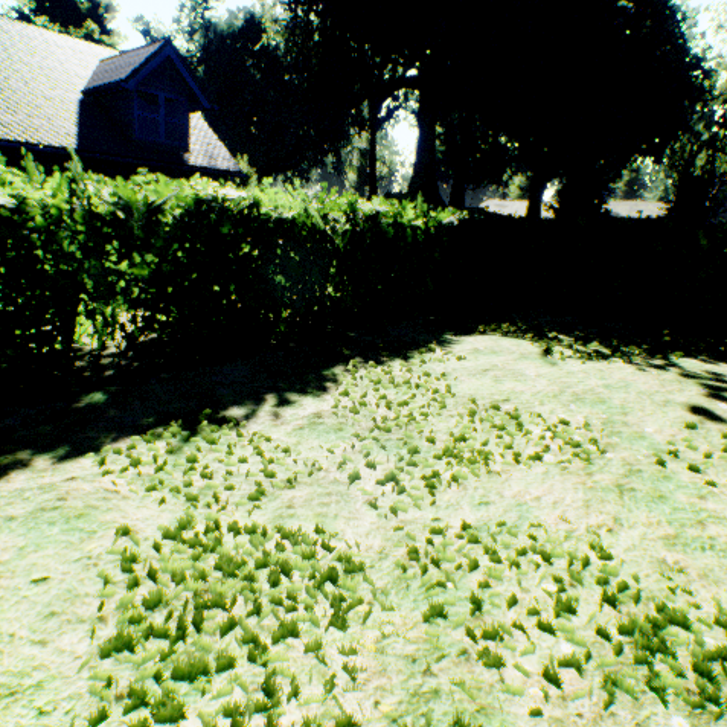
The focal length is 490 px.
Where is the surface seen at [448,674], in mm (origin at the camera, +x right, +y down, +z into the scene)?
(395, 1466, 2346)

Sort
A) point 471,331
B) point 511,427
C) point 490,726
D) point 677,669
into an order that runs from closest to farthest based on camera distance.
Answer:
point 490,726
point 677,669
point 511,427
point 471,331

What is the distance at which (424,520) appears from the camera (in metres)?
3.77

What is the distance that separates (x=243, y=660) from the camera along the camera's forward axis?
224 cm

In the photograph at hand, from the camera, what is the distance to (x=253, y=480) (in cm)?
396

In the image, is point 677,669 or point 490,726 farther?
point 677,669

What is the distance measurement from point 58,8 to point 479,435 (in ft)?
182

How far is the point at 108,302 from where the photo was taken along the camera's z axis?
17.8 ft

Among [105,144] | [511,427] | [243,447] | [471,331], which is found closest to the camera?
[243,447]

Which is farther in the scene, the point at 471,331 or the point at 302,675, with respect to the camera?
the point at 471,331

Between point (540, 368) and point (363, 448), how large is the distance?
3.84m

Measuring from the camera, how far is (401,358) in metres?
7.35

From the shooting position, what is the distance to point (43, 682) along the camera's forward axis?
1986mm

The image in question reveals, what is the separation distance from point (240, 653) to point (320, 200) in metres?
7.76

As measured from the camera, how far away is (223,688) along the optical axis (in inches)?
78.6

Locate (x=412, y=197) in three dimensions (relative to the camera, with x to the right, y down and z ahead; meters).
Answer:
(3.21, -11.26, 33.35)

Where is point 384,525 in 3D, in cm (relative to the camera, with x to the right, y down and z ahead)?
(15, 120, 365)

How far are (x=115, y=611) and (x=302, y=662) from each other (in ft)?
3.22

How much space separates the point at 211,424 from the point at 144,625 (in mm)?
2599

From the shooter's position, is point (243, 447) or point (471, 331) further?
point (471, 331)

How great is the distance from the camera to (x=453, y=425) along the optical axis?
207 inches

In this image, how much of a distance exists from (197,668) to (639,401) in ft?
19.4

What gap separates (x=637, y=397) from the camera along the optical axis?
21.0 feet
